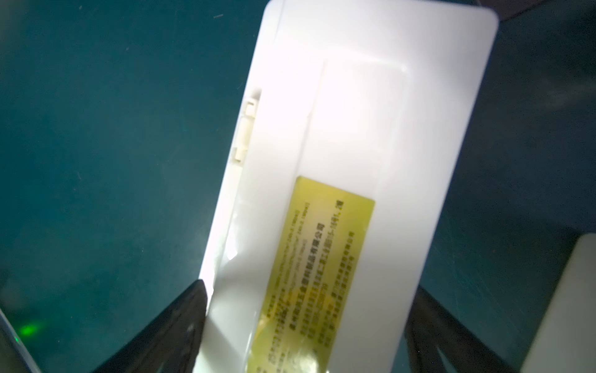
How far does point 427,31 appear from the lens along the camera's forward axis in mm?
71

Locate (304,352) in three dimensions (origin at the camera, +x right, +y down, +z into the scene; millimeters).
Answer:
(3, 66, 84)

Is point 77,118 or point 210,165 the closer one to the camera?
point 210,165

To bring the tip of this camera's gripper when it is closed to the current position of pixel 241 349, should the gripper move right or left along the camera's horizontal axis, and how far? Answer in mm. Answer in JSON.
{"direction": "left", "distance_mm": 25}

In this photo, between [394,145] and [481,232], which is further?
[481,232]

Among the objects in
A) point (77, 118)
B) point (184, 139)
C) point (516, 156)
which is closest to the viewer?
point (516, 156)

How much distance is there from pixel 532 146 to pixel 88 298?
401 mm

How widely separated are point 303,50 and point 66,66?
279 millimetres

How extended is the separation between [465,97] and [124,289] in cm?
29.1

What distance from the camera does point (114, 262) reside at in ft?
0.670

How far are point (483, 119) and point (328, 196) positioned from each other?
0.144 meters

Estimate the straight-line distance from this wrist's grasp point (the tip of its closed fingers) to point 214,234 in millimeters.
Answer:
47

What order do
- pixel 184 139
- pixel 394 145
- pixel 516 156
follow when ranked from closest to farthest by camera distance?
pixel 394 145
pixel 516 156
pixel 184 139

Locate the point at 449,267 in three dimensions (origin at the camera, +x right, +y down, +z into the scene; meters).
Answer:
(0.111, 0.062, 0.153)

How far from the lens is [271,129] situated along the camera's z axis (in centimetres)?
8.3

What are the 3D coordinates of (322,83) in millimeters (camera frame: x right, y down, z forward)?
(9, -32, 77)

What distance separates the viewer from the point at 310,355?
0.084 metres

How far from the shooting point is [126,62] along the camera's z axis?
199 mm

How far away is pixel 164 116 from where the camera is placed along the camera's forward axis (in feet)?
0.629

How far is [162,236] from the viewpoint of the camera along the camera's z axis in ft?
0.635

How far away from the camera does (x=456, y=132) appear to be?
0.234 feet

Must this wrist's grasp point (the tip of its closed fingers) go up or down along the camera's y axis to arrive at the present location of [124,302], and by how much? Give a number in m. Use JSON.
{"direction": "down", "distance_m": 0.063}

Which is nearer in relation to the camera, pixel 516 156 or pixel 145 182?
pixel 516 156

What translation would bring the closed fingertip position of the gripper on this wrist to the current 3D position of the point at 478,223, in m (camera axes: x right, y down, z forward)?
(0.128, -0.019, 0.054)

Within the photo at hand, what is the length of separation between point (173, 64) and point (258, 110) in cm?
16.2

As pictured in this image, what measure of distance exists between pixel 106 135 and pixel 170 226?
0.107 m

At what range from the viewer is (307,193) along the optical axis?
0.269 ft
